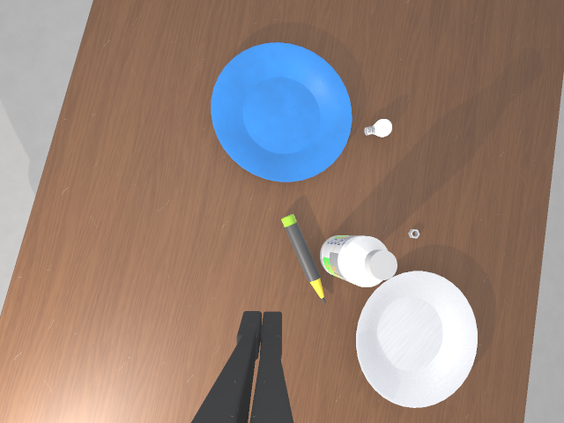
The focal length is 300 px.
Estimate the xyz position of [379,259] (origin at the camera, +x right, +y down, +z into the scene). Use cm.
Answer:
(9.9, 4.9, 30.4)

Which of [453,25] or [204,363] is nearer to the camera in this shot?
[204,363]

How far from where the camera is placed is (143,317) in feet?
1.261

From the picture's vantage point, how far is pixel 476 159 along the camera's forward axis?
47.9 centimetres

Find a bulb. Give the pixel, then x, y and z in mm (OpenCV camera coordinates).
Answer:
(379,128), at (140, -120, 432)

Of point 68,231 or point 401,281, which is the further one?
point 401,281

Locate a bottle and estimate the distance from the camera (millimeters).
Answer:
[358, 259], 324 millimeters

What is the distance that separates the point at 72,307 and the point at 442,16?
2.257 feet

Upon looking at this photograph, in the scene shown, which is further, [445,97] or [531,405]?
[531,405]

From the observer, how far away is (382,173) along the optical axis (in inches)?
17.77

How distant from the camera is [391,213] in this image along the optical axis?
17.69 inches

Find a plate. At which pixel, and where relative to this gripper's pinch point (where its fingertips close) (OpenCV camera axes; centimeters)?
(281,112), offset (1.0, -20.3, 26.1)

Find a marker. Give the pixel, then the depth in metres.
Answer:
[303,254], 0.405 metres

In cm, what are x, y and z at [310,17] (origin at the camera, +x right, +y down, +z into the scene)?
(4.3, -29.1, 45.1)

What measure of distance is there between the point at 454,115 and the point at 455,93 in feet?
0.120

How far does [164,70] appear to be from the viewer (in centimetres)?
41.0

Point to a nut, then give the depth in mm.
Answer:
(416,233), 450 mm

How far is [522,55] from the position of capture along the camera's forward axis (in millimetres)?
508

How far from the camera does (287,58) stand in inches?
16.80

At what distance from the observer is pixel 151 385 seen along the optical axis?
380 millimetres

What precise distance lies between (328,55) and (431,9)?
0.199 metres

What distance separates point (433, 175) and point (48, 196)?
1.753ft
